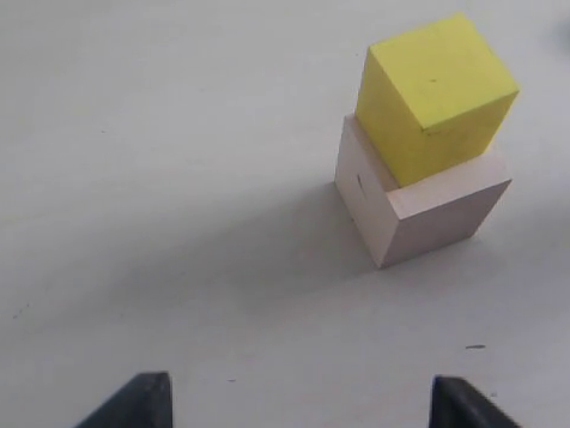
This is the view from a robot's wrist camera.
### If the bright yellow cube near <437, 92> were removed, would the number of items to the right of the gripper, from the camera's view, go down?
yes

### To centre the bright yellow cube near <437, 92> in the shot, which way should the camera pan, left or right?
right

